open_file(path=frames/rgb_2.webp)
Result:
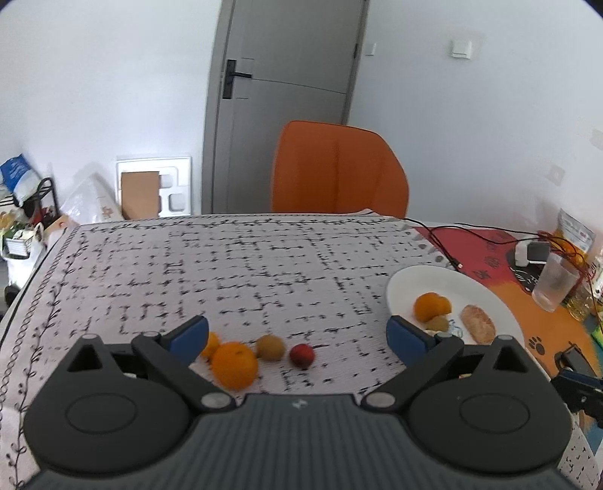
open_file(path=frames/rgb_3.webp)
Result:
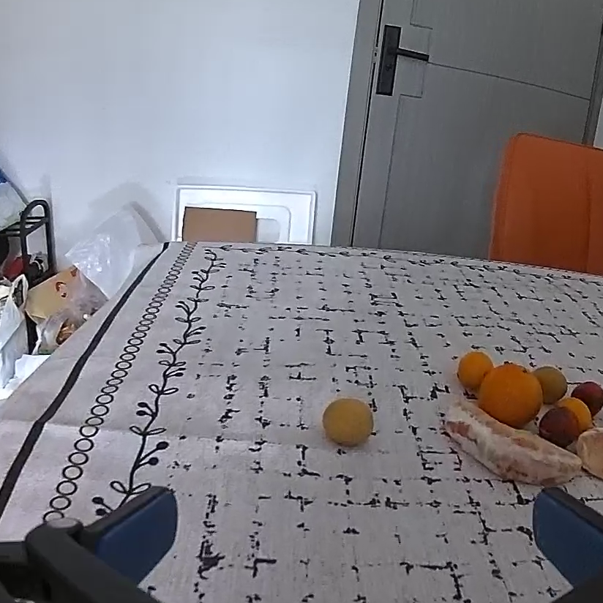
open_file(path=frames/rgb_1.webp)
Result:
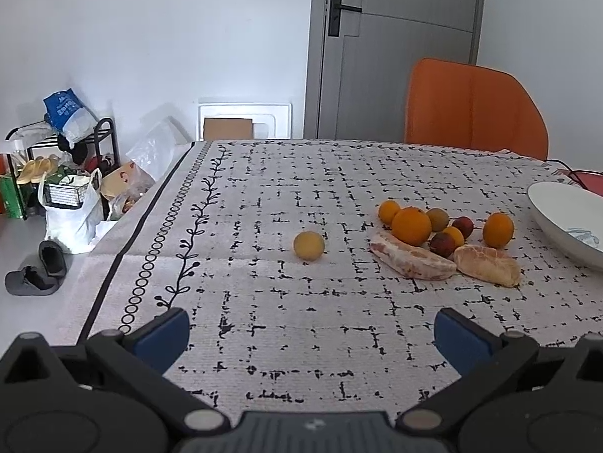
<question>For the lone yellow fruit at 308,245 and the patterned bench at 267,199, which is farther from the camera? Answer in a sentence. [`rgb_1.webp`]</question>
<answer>Between the lone yellow fruit at 308,245 and the patterned bench at 267,199, the object deeper in the scene is the patterned bench.</answer>
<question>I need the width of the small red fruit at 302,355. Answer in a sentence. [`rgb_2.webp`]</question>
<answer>The true width of the small red fruit at 302,355 is 25 millimetres.</answer>
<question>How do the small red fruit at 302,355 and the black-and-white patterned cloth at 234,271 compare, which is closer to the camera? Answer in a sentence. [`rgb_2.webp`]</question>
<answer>The nearer to the camera, of the small red fruit at 302,355 and the black-and-white patterned cloth at 234,271, is the small red fruit.</answer>
